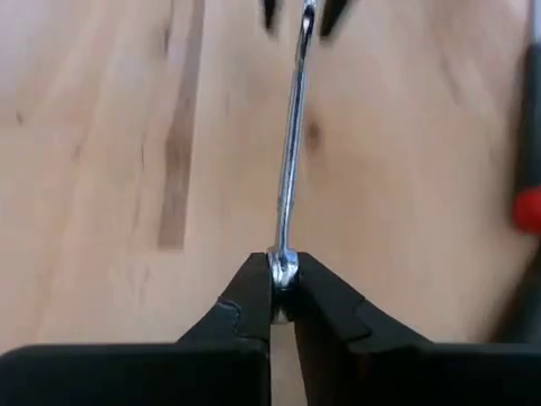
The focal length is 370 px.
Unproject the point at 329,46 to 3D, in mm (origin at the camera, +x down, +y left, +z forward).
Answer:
(-78, -29, 185)

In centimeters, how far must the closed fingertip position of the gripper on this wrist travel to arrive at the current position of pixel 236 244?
2.5

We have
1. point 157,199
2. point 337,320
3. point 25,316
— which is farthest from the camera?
point 157,199

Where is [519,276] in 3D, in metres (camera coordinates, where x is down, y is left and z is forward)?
(0.025, -0.084, 0.126)

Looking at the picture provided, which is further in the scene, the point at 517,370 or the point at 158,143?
the point at 158,143

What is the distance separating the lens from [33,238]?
0.409 ft

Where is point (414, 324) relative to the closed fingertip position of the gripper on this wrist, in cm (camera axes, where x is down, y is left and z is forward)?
(1.8, -4.0, 0.6)

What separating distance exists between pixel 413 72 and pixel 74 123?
0.513 ft

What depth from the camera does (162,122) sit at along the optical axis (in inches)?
6.11

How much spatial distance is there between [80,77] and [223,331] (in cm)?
15.7

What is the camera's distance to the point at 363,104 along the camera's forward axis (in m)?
0.165

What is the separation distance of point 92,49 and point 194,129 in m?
0.077

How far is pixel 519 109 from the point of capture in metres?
0.167

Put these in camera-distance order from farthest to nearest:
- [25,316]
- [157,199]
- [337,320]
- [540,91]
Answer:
[540,91] → [157,199] → [25,316] → [337,320]

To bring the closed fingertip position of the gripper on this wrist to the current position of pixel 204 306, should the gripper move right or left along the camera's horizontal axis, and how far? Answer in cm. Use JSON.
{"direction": "left", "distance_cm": 2.6}

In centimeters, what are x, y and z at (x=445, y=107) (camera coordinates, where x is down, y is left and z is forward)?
(-4.2, -7.8, 16.6)

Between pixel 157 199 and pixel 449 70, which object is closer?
pixel 157 199

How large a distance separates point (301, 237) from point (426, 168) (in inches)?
2.37

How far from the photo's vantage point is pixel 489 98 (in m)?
0.170

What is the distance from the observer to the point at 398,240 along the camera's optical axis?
13.1 centimetres

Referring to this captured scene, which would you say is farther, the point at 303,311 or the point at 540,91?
the point at 540,91

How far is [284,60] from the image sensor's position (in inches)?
7.03

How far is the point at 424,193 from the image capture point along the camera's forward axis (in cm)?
14.2

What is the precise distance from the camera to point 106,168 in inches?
5.58

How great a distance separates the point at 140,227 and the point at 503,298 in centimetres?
12.5

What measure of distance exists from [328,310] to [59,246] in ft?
0.332

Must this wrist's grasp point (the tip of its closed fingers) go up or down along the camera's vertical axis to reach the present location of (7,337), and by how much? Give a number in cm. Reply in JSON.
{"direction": "down", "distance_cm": 2.1}
